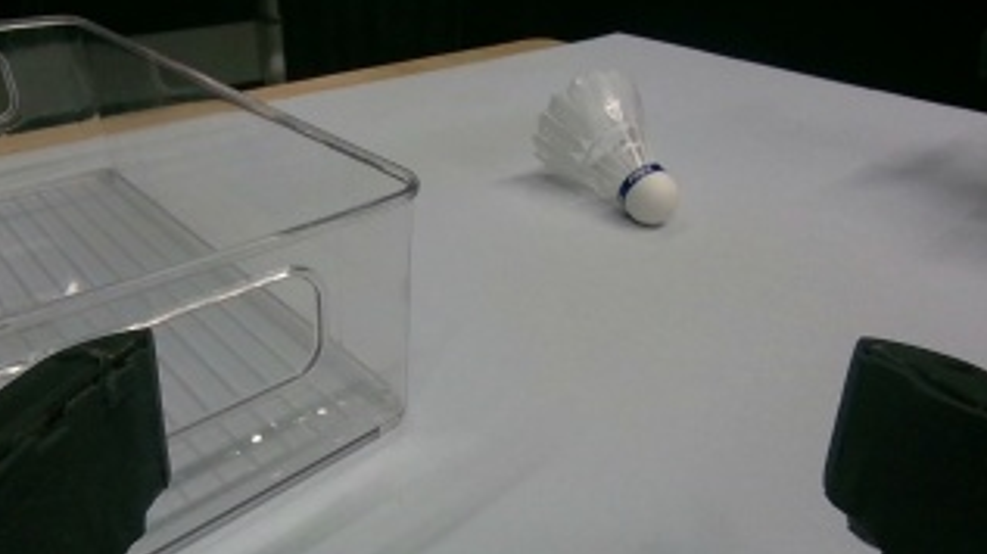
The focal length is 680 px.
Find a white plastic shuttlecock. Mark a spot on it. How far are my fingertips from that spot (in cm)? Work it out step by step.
Where the fingertips would meet: pixel (490, 378), depth ~ 11.4 cm
White plastic shuttlecock: pixel (590, 147), depth ~ 34.2 cm
Forward = object depth - fingertip depth = 34.2 - 11.4 = 22.8 cm
Right of the fingertips ~ 7.0 cm
Down from the fingertips ~ -10.2 cm
Distance = sqrt(forward**2 + right**2 + down**2) = sqrt(22.8**2 + 7.0**2 + (-10.2)**2) = 25.9 cm
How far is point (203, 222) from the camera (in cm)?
28.8
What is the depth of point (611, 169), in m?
0.337
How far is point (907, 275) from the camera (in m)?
0.305
